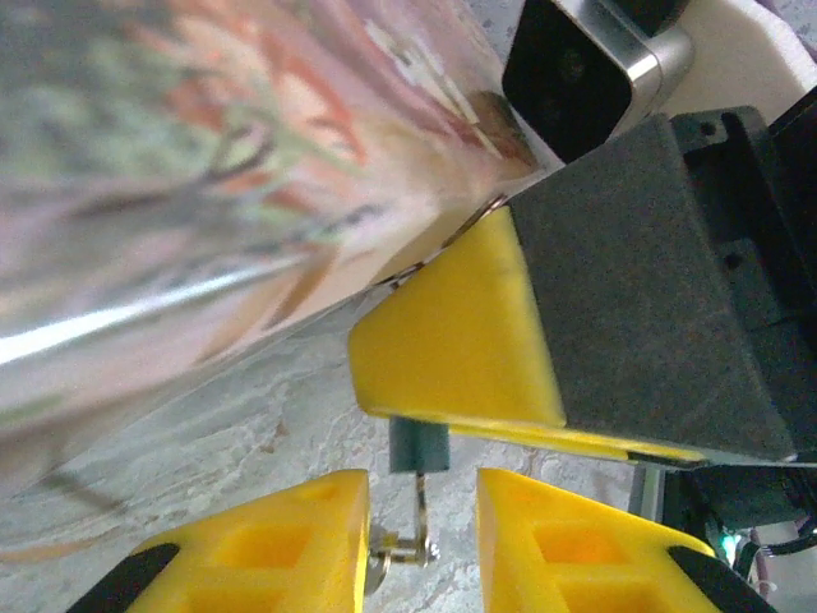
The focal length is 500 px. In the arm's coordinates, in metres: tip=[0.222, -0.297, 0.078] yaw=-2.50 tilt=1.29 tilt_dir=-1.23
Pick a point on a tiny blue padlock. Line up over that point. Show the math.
Tiny blue padlock: at (420, 447)
Where the gripper would land: (421, 495)
Offset right in the picture: about 0.001 m
Offset up in the picture: about 0.011 m
Picture right, in the arm's axes = (cos(yaw), sin(yaw)) = (cos(-2.50), sin(-2.50)) = (-0.801, -0.598)
Picture up, in the arm's axes = (-sin(yaw), cos(yaw)) = (0.598, -0.801)
Move = offset right * picture right + offset up * picture up = 0.001 * (-0.801, -0.598) + 0.011 * (0.598, -0.801) = (0.006, -0.009) m
Target = tip + move = (0.222, -0.297) + (0.006, -0.009) = (0.228, -0.306) m
Length of the move = sqrt(0.006^2 + (-0.009)^2) = 0.011 m
Lined up to begin with (within 0.02 m)? 0.011 < 0.02, so yes
